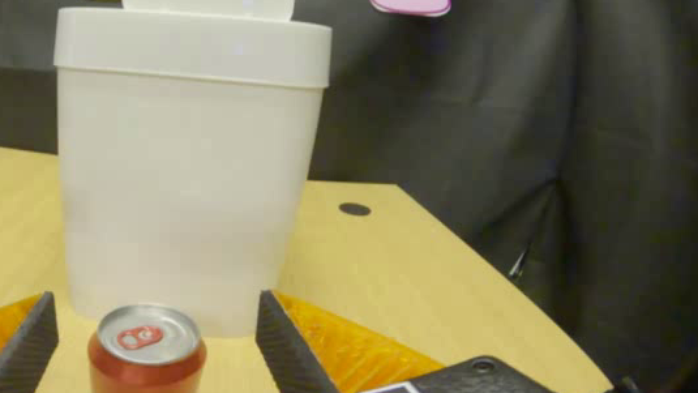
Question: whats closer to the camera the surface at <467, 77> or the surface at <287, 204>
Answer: That would be the surface at <287, 204>.

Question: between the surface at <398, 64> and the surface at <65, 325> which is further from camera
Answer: The more distant is the surface at <398, 64>.

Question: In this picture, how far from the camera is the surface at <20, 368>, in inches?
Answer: It's 3.4 in away.

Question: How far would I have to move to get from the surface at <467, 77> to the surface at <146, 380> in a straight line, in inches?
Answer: Roughly 31.6 in.

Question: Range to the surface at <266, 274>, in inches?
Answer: 13.1 in.

